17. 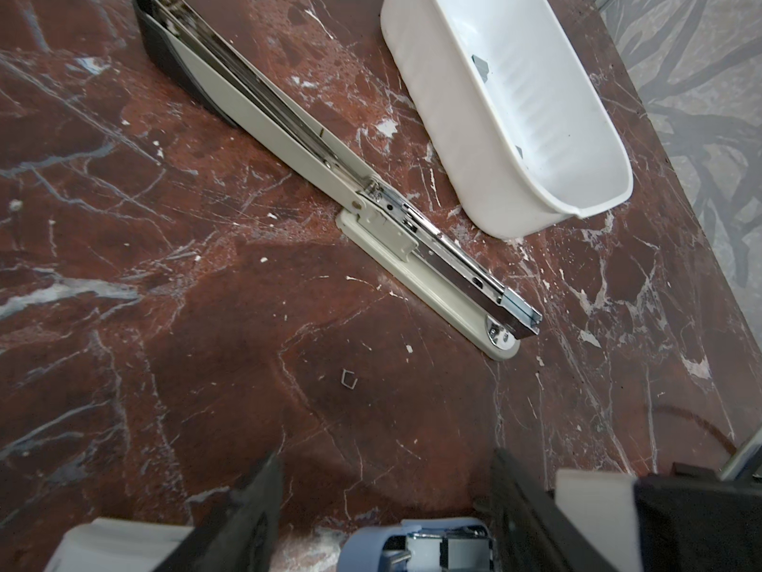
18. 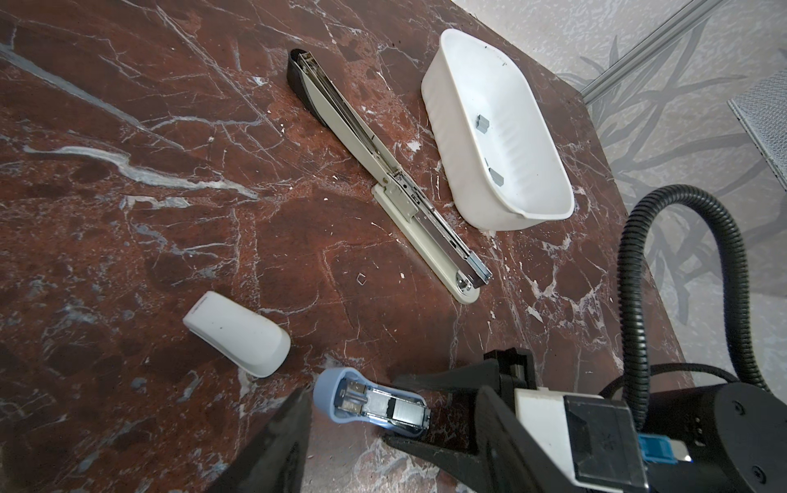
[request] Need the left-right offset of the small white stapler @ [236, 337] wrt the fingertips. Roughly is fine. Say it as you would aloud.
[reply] Nine centimetres left.
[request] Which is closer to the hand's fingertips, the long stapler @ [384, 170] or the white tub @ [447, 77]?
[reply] The long stapler.
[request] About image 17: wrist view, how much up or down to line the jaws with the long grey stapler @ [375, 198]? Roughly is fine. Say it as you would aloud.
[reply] Five centimetres up.
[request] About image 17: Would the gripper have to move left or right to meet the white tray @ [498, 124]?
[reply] Right.
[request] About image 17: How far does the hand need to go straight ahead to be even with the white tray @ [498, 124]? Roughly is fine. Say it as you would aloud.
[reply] Fifteen centimetres.
